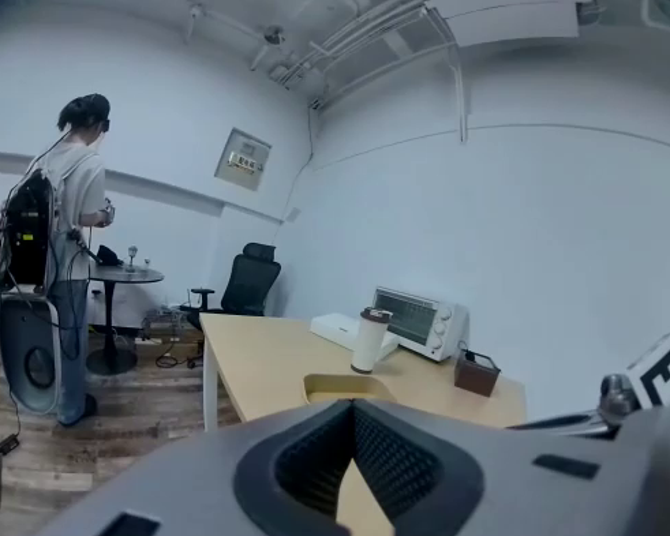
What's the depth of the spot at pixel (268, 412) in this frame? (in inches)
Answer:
11.8 in.
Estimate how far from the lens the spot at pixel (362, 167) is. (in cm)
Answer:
173.6 cm.
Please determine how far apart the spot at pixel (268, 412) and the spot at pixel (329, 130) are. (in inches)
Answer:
109.5 in.
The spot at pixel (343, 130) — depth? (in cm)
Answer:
208.7 cm.
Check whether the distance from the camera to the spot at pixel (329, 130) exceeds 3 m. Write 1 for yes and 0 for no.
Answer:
0
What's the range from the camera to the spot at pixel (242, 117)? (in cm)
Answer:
191.4 cm.
